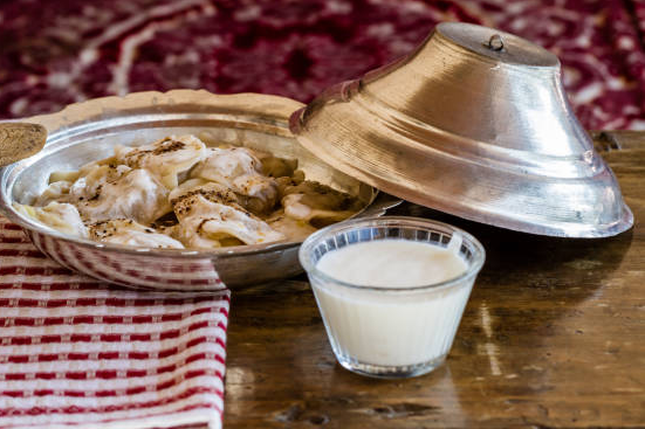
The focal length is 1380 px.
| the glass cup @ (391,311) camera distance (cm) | 61 |
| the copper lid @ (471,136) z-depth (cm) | 71 |
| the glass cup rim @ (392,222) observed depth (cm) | 67 |
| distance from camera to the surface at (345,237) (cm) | 66 |
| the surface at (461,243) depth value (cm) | 66 |
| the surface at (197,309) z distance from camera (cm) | 69 |
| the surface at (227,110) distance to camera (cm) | 86 |
